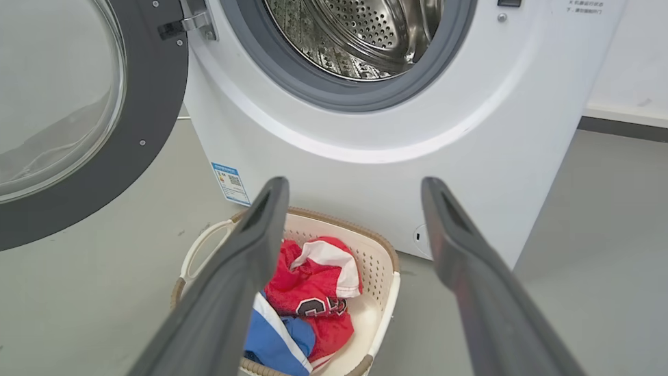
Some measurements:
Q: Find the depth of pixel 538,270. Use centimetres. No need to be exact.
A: 63 centimetres
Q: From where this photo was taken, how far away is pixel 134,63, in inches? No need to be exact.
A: 17 inches
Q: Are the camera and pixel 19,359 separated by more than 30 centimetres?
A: Yes
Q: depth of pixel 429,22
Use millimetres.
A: 721 millimetres
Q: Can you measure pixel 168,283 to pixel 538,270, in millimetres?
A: 720 millimetres
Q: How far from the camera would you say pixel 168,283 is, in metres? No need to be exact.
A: 0.69 metres
